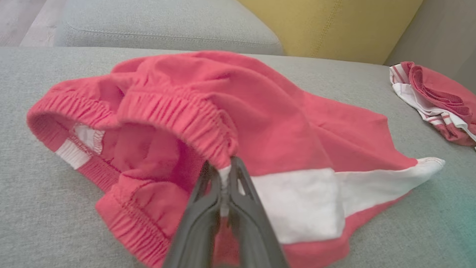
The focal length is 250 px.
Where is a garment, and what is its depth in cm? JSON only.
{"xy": [186, 108], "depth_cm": 10.0}
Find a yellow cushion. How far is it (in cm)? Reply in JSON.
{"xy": [337, 0], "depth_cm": 57.3}
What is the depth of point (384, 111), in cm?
34.1
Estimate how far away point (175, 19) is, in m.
0.568
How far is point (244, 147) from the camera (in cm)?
12.2
